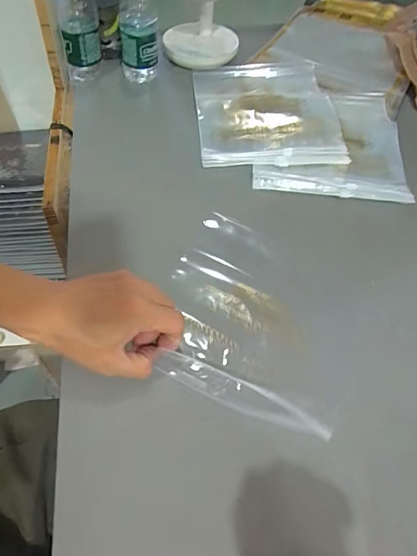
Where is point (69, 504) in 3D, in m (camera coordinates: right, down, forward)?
(-0.131, 0.208, 0.386)

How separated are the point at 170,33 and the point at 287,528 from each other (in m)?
0.740

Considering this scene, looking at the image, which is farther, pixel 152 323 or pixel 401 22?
pixel 401 22

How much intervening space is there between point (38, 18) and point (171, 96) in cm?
22.5

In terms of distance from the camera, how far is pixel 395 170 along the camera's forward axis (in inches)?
21.27

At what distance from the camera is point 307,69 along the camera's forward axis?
638 millimetres

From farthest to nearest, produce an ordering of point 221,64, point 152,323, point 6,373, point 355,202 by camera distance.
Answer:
point 6,373 → point 221,64 → point 355,202 → point 152,323

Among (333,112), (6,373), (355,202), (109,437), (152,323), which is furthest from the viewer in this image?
(6,373)

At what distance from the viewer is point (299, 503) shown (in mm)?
338

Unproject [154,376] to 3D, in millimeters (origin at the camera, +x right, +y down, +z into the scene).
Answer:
(-52, 91, 384)

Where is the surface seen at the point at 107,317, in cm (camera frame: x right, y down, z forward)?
(-8.5, 3.3, 33.7)

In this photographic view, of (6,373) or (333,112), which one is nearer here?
(333,112)

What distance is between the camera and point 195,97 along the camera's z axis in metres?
0.604

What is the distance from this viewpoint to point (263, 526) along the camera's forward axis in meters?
0.333

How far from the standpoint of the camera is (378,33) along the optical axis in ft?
2.359

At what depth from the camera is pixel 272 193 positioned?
0.524 meters

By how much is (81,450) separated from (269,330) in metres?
0.215

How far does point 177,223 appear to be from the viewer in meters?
0.517

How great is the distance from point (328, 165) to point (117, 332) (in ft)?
1.205

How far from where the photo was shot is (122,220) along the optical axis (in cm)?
49.5

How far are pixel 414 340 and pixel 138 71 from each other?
54.3 centimetres

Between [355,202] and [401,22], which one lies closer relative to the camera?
[355,202]

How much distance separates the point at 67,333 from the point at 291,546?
23.3cm
